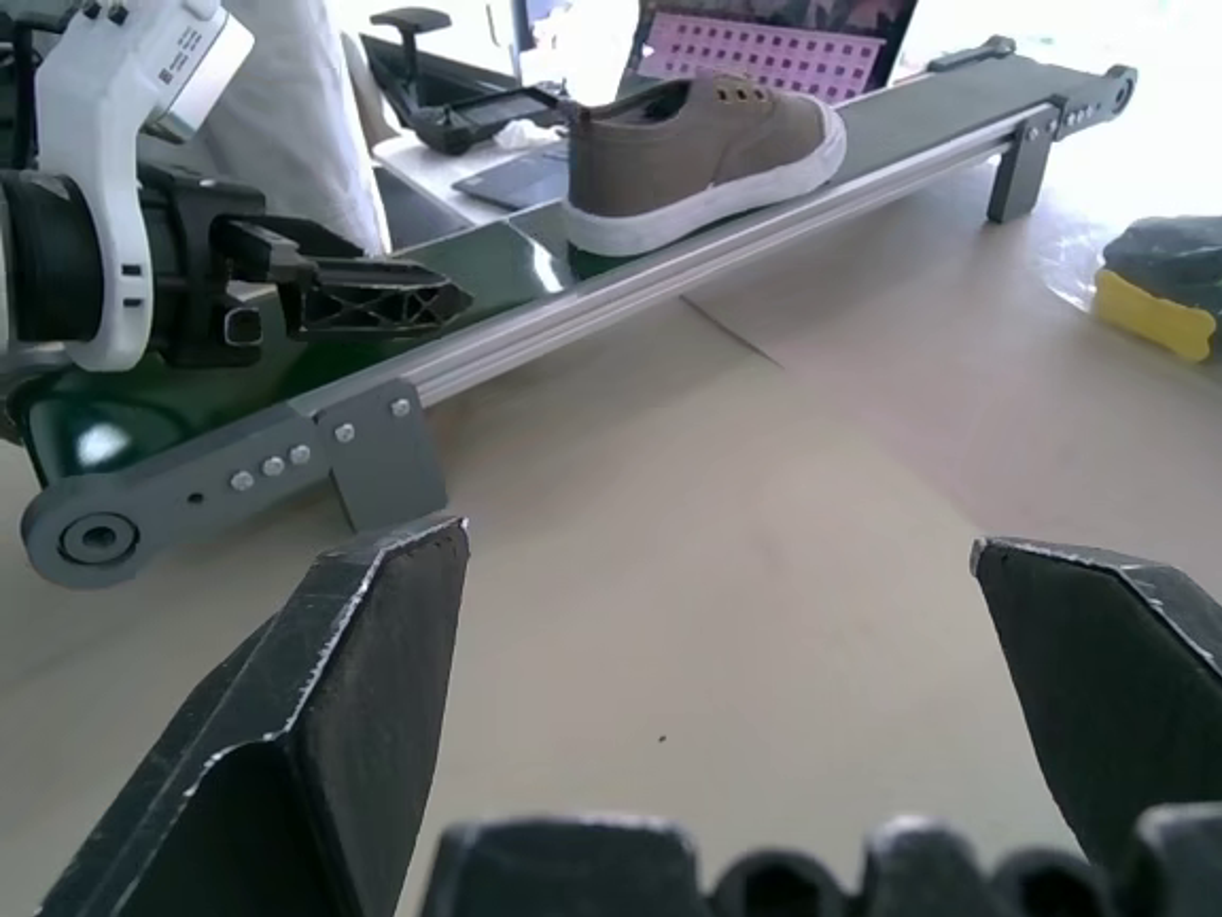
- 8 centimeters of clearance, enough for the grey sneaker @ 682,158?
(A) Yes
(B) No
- (A) Yes
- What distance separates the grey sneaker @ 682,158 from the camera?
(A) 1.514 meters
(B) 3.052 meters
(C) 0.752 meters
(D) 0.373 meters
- (D) 0.373 meters
